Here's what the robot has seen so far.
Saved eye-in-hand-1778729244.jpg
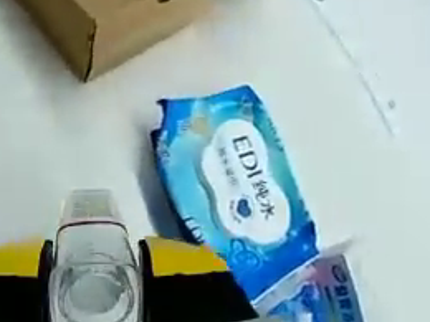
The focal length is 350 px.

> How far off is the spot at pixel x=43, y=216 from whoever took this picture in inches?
10 inches.
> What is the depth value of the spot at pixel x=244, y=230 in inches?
11 inches.
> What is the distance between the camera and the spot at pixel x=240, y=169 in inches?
11 inches.
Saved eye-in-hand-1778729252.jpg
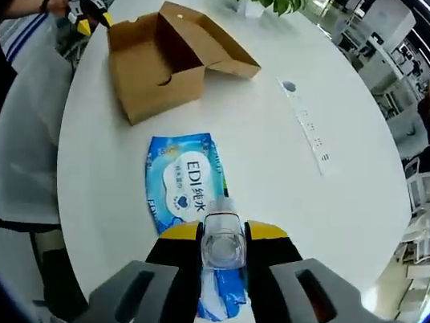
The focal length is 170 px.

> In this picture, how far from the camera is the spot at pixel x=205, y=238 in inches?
4 inches.
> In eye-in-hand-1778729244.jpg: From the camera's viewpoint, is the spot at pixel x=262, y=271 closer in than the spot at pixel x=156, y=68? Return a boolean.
True
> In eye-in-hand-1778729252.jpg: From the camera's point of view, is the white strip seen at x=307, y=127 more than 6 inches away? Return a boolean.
True
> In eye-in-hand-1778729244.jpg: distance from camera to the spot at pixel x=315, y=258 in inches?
12 inches.
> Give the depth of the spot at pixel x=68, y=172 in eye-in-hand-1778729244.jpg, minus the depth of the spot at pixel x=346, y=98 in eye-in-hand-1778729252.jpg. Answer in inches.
-6 inches.
